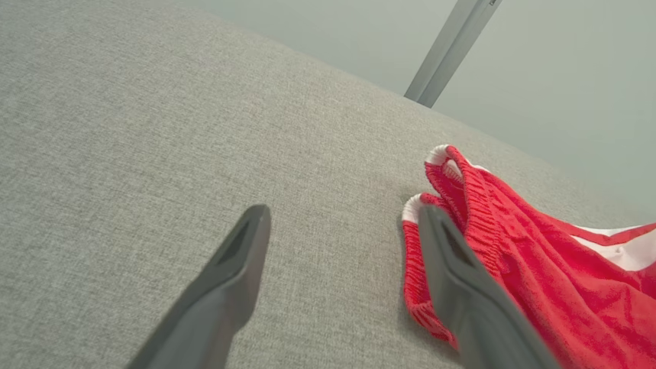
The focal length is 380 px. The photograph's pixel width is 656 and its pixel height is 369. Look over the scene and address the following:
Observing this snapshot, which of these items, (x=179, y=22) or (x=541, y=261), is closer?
(x=541, y=261)

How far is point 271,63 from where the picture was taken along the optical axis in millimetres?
351

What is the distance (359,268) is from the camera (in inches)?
7.93

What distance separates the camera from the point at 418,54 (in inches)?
27.87

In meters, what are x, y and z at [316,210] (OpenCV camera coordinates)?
(-0.006, 0.015, 0.221)

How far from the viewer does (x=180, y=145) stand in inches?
8.58

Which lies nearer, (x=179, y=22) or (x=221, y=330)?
(x=221, y=330)

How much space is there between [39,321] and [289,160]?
0.154 meters

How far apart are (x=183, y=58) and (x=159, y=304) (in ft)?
0.683

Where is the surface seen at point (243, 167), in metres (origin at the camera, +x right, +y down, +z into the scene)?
(-0.049, -0.010, 0.224)

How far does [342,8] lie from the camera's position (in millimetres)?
668

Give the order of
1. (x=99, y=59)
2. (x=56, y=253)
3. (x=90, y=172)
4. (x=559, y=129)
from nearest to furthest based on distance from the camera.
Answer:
(x=56, y=253) → (x=90, y=172) → (x=99, y=59) → (x=559, y=129)

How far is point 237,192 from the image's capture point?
209 mm

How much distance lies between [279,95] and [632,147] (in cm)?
85.2

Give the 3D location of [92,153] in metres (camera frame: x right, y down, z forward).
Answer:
(-0.120, -0.016, 0.191)

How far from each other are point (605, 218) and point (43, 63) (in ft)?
1.689

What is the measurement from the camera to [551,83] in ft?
2.370

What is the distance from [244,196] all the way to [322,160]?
7.1 cm

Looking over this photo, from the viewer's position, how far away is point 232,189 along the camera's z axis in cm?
20.9

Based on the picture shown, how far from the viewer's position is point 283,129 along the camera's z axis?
0.268 meters

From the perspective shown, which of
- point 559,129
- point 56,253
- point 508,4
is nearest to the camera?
point 56,253

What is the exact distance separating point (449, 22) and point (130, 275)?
68.5 centimetres

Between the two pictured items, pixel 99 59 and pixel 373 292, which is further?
pixel 99 59
